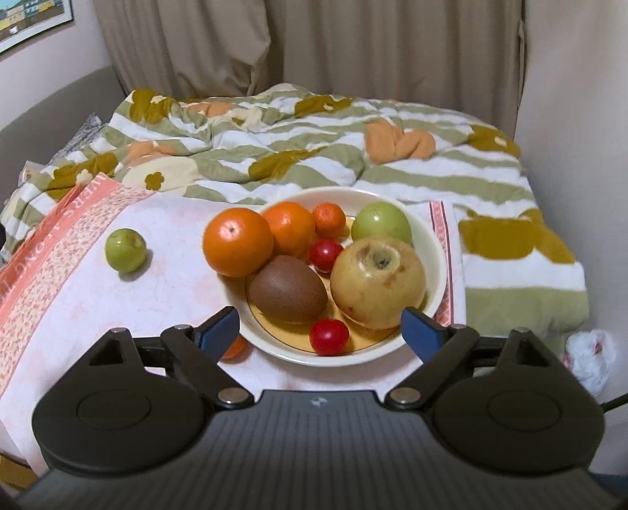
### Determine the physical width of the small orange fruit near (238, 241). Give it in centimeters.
5.9

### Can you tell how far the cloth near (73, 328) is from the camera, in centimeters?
24.1

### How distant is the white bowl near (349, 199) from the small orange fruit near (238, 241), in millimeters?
143

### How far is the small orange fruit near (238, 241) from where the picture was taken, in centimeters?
21.9

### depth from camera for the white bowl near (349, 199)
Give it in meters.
0.316

